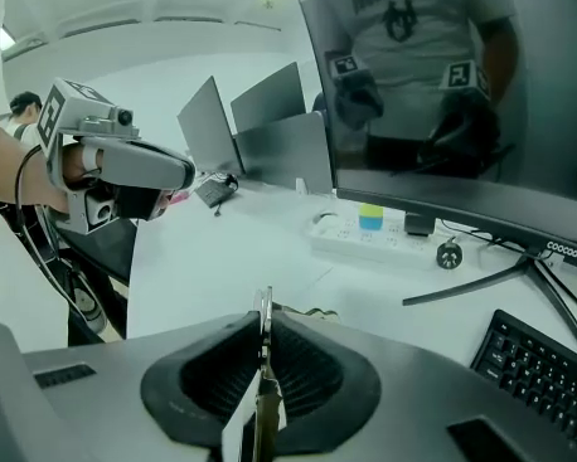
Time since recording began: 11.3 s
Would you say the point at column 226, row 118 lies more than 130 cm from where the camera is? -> no
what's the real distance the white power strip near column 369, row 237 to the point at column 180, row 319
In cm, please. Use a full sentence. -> The segment joining the white power strip near column 369, row 237 and the point at column 180, row 319 has a length of 34.9 cm.
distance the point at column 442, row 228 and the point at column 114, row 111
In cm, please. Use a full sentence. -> The distance separating the point at column 442, row 228 and the point at column 114, row 111 is roughly 55.0 cm.
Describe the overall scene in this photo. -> A gripper with dark, ribbed fingers holds a thin metallic object over a white table. A large monitor, a black keyboard and a power strip are on the table, with more screens further back. On the left, someone's arm is next to another grey and white device, and another person is in the background.
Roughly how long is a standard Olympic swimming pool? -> 50 metres
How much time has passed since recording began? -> 11.3 seconds have passed since recording began.
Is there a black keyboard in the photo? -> Yes, there is.
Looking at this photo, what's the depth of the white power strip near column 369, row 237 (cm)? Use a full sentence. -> The scene depth at the white power strip near column 369, row 237 is 32.5 cm.
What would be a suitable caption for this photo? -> A gripper holds a thin metallic object above a white table with computer equipment.
